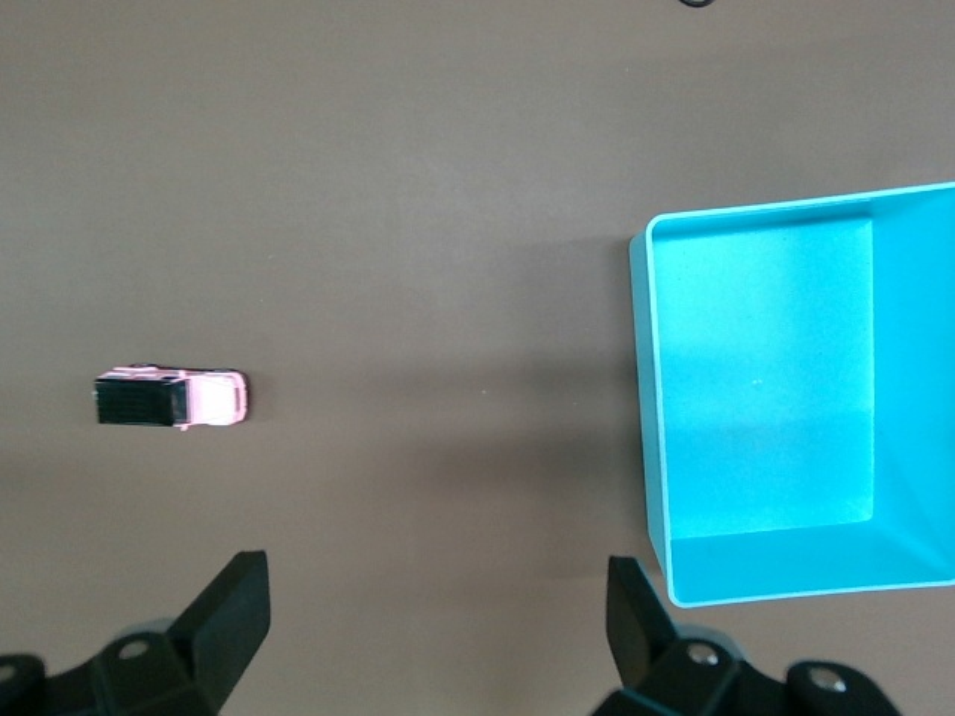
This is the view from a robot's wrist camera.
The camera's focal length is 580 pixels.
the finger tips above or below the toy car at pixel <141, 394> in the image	Below
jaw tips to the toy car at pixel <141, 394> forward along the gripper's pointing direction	30.8 cm
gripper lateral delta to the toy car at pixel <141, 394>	Left by 26.4 cm
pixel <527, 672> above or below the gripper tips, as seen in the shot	Below
